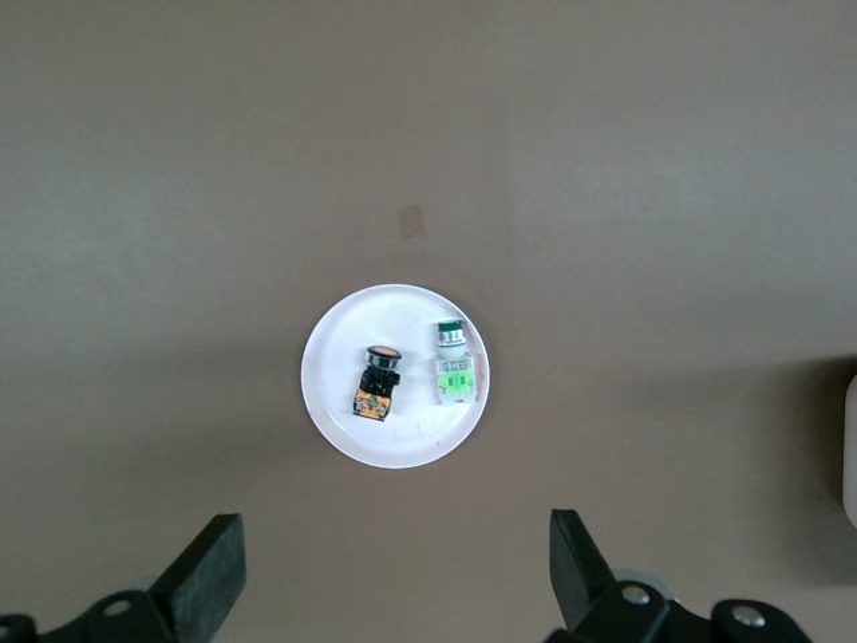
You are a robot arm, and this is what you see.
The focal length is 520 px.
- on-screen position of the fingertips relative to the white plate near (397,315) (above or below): below
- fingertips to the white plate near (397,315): 1.0 inches to the left, then 1.7 inches up, then 14.0 inches forward
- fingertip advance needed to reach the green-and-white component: 13.1 inches
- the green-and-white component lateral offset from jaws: 1.3 inches to the right
